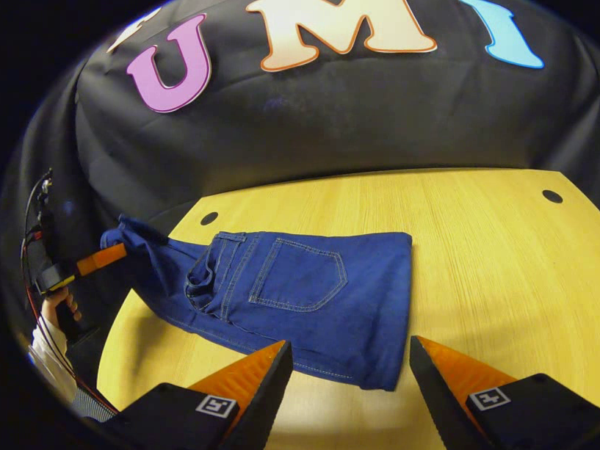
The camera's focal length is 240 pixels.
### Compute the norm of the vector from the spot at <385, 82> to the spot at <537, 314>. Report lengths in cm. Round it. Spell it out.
fifty-three centimetres

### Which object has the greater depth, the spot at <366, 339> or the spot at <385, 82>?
the spot at <385, 82>

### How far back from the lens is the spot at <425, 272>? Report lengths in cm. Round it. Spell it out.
thirty centimetres

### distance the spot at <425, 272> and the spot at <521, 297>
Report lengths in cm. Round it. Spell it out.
fifteen centimetres

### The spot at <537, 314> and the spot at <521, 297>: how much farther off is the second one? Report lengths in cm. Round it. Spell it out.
three centimetres

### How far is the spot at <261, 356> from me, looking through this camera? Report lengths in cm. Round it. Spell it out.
twelve centimetres

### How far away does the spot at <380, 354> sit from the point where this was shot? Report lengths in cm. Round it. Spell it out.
twenty-one centimetres

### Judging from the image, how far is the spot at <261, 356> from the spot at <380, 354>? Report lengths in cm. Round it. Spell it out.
sixteen centimetres

